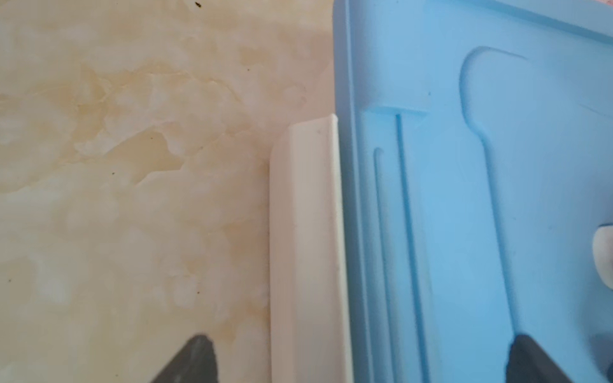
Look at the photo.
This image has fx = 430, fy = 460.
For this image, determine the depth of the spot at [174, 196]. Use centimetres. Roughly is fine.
28
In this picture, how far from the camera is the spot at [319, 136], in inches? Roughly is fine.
5
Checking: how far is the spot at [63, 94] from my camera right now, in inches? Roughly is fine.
10
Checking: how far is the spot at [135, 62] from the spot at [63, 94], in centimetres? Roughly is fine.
4
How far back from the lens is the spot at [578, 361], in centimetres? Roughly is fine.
15
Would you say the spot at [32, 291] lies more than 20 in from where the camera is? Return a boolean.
false
